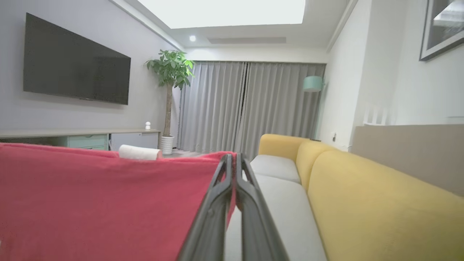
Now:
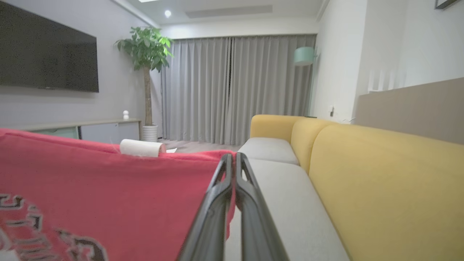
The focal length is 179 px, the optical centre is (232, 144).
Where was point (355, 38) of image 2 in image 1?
[355, 76]
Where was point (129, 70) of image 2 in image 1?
[154, 86]
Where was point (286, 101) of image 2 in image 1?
[294, 123]
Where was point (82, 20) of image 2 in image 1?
[121, 43]
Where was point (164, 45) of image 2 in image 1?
[187, 67]
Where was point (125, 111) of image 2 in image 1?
[147, 122]
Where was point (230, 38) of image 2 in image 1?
[246, 63]
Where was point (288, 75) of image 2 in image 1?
[297, 99]
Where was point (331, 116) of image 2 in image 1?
[333, 141]
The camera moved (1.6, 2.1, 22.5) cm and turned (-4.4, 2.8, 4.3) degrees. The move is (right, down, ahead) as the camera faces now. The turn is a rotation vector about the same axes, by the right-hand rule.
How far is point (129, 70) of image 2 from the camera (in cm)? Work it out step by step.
In image 1: (154, 86)
Lens distortion: small
Corrected for the turn = (154, 86) rotated by (4.4, -2.8, -4.3) degrees = (136, 76)
Disparity in x = 136 - 129 = 7 px, too small to triangulate
Depth ≈ 295.2 cm
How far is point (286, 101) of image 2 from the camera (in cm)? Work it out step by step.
In image 1: (294, 123)
Lens distortion: small
Corrected for the turn = (294, 123) rotated by (4.4, -2.8, -4.3) degrees = (283, 105)
Disparity in y = 105 - 101 = 4 px, too small to triangulate
Depth ≈ 328.6 cm
